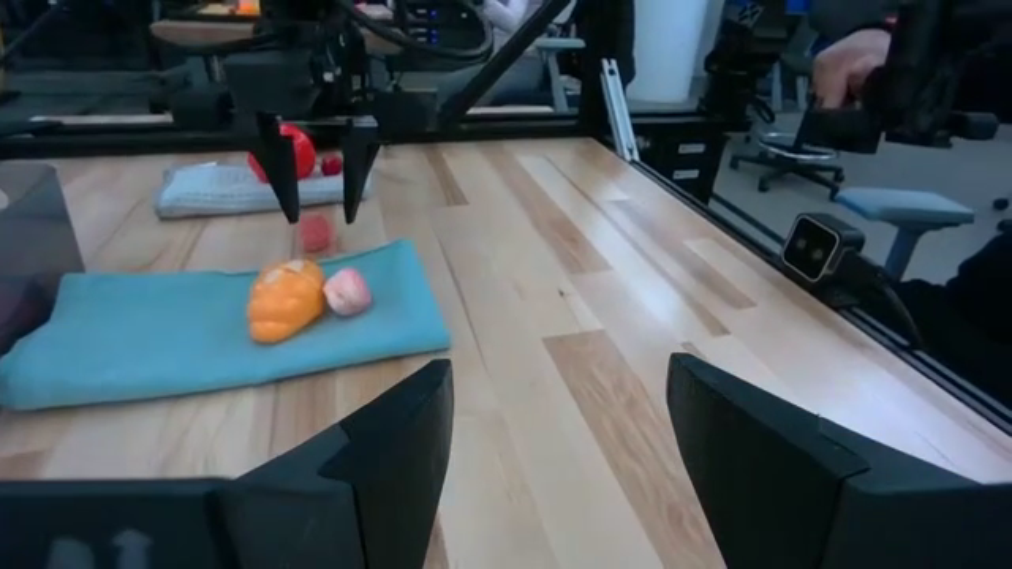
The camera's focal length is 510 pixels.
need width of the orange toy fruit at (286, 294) 4.4 cm.
